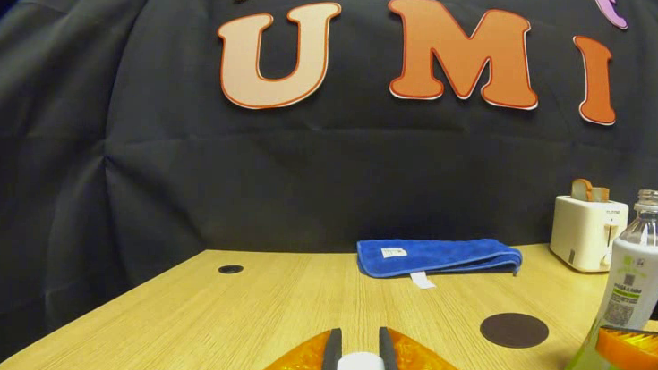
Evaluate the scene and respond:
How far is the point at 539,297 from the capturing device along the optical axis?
0.334m

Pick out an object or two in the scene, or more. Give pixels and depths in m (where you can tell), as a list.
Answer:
- dark round coaster (514, 330): 0.263 m
- wooden table (185, 330): 0.302 m
- bottle (631, 285)
- folded blue towel (438, 256): 0.523 m

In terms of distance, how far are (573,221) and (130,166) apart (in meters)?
1.020

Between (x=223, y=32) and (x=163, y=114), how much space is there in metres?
0.265

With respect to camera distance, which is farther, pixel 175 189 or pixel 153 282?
pixel 175 189

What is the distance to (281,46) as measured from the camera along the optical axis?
56.3 centimetres

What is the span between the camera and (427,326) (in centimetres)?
31.6

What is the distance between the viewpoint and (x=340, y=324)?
340mm

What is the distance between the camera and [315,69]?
560 millimetres

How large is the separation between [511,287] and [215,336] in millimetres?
474

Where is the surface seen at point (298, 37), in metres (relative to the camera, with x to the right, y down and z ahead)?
(-0.074, -0.367, 0.549)

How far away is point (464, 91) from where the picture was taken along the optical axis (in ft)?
1.712

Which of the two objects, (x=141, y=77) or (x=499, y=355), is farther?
(x=141, y=77)

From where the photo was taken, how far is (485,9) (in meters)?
0.474

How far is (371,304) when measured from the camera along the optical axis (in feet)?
1.315

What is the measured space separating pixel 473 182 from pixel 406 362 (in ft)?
1.795

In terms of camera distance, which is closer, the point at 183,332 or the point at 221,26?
the point at 183,332

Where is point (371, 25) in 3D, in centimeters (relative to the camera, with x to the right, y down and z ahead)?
(8.0, -39.5, 52.5)
